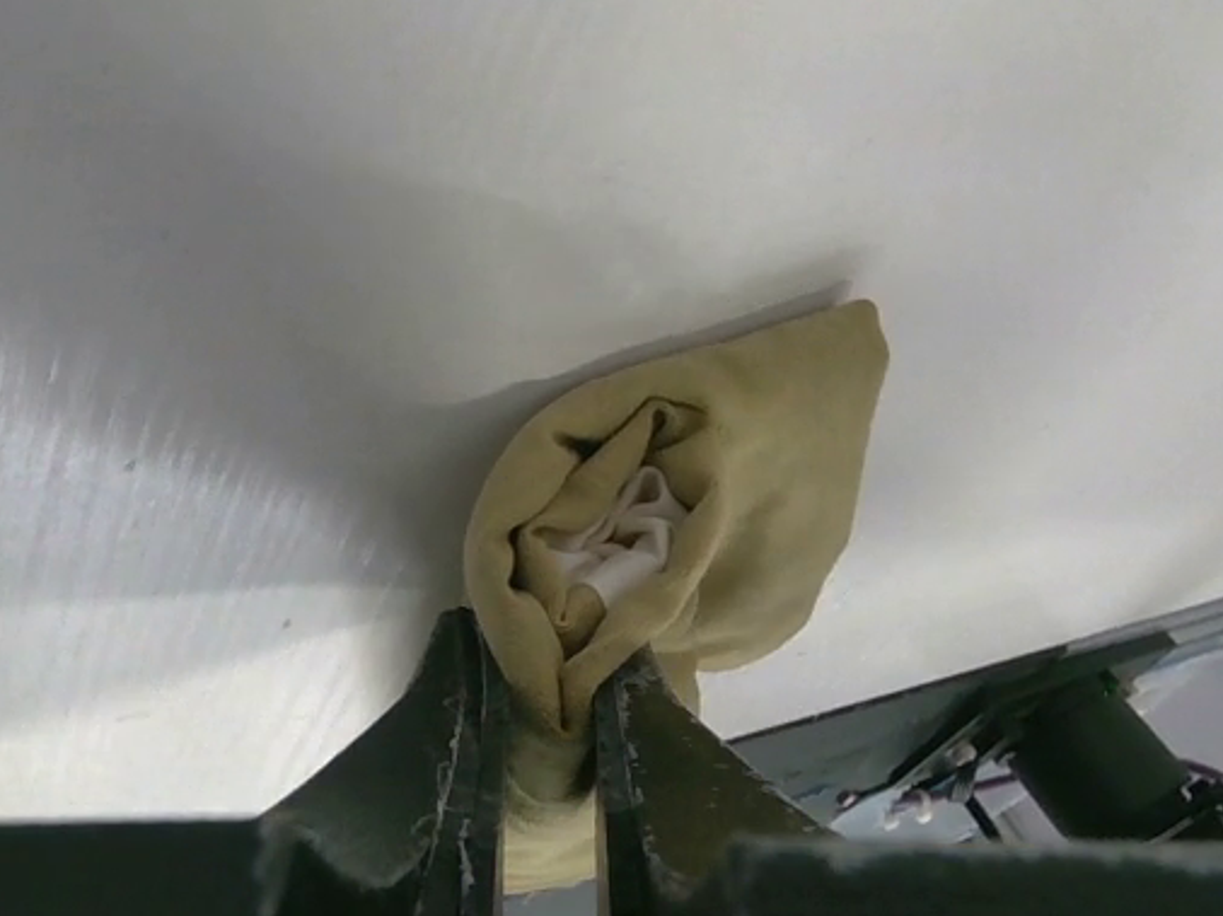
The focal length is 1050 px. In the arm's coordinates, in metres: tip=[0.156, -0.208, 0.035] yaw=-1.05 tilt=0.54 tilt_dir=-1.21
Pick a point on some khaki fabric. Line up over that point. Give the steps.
Khaki fabric: pixel (745, 412)
Going straight down, the gripper lands at: (503, 548)
Offset right in the image ~ 0.029 m
Offset up in the image ~ 0.029 m
Image right, in the arm's axes = (cos(yaw), sin(yaw)) = (cos(-1.05), sin(-1.05)) = (0.498, -0.867)
Image up, in the arm's axes = (-sin(yaw), cos(yaw)) = (0.867, 0.498)
Move = offset right * image right + offset up * image up = 0.029 * (0.498, -0.867) + 0.029 * (0.867, 0.498) = (0.040, -0.011) m
New position = tip + move = (0.156, -0.208) + (0.040, -0.011) = (0.196, -0.219) m
Length of the move = sqrt(0.040**2 + (-0.011)**2) = 0.041 m
Lined up before moving (within 0.02 m)? 0.041 >= 0.02, so no
